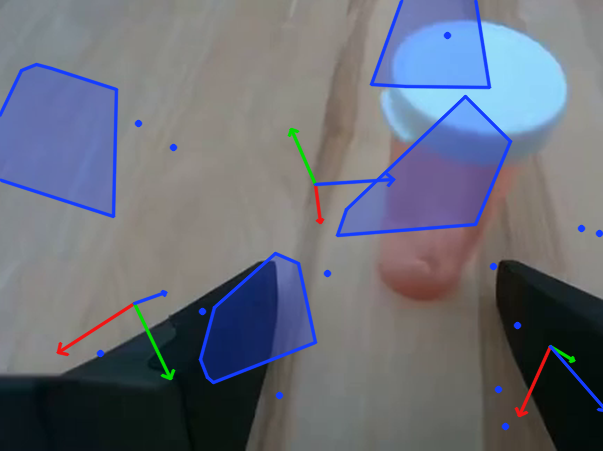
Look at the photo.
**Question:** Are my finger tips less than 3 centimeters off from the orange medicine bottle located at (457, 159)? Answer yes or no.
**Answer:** No

